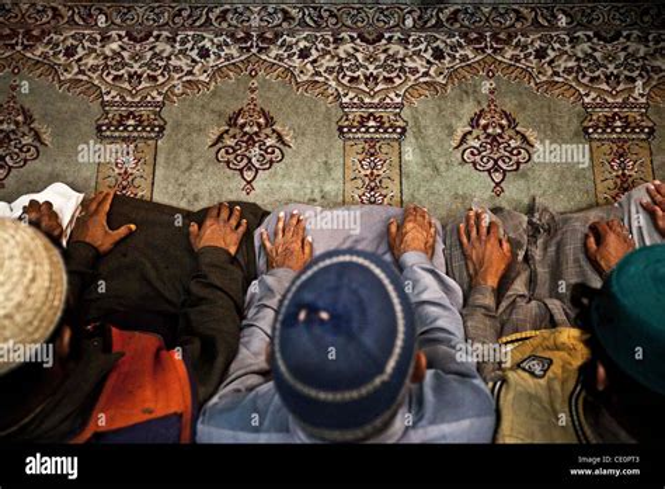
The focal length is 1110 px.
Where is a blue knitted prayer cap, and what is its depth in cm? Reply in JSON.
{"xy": [344, 344], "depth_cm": 138.7}
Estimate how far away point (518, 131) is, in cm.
223.1
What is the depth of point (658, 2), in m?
2.326
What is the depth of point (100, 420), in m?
1.600
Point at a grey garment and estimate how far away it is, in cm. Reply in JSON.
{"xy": [421, 406], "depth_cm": 160.0}
